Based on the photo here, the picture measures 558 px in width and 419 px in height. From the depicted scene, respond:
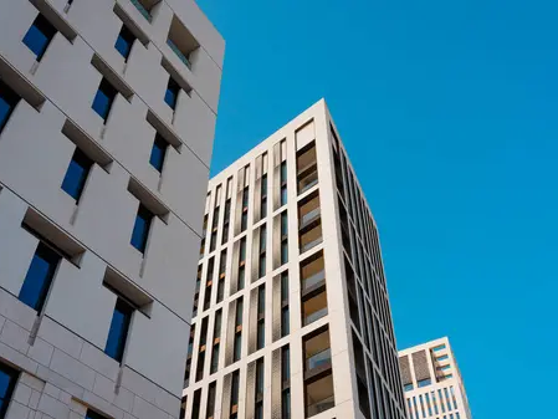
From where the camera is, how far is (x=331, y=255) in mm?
37459

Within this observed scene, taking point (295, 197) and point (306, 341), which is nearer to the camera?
point (306, 341)

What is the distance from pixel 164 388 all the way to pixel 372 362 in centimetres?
2223

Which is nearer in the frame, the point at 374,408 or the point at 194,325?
the point at 374,408

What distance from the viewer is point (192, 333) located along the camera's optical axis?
1708 inches

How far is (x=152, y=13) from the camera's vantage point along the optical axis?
25391 millimetres

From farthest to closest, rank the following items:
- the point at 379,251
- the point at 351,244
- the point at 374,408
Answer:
1. the point at 379,251
2. the point at 351,244
3. the point at 374,408

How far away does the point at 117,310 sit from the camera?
16913 mm

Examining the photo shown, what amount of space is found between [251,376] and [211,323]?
7.32 meters

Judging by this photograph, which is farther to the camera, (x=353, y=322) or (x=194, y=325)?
(x=194, y=325)

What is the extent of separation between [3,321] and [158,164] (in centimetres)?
911

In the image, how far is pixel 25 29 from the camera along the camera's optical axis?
1810 cm

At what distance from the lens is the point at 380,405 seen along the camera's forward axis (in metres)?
35.0

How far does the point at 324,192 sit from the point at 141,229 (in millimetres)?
24086

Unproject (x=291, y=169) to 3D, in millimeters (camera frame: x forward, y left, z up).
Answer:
(45966, -988, 3114)

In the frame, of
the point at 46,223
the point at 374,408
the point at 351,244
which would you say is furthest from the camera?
the point at 351,244

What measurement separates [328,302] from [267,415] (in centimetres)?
731

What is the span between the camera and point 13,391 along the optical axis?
12892 mm

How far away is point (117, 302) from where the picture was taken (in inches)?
670

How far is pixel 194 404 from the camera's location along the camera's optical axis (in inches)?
1491

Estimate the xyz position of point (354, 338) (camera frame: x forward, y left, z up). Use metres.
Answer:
(34.54, -4.49, -7.65)

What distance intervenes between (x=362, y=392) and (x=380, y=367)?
20.8 feet

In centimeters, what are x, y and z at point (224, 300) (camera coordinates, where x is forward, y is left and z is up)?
(4222, 390, -650)
